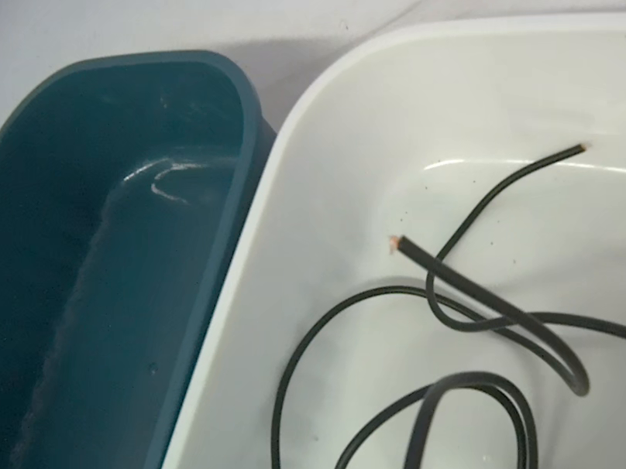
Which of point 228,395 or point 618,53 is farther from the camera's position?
point 228,395

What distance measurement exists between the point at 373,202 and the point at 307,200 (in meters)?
0.039

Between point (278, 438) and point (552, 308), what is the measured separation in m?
0.110

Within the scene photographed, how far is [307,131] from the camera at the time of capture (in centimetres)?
19.1

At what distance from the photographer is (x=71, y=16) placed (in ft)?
1.453

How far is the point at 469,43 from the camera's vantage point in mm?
169

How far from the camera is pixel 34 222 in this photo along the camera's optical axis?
0.973ft

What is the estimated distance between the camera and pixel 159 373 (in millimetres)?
266

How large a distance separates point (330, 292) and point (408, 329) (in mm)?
34

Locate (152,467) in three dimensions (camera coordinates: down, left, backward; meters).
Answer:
(0.067, 0.048, -0.168)

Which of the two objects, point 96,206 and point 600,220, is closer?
point 600,220

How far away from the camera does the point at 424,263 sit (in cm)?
20.7

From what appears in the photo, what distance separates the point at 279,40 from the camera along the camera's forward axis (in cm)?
31.4

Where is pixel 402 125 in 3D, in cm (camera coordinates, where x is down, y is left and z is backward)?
(-4.0, -3.7, -20.6)

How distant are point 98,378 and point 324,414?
0.441 ft

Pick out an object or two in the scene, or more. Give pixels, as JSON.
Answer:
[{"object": "black cable", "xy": [526, 454]}]

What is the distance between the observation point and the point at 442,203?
21.6 centimetres
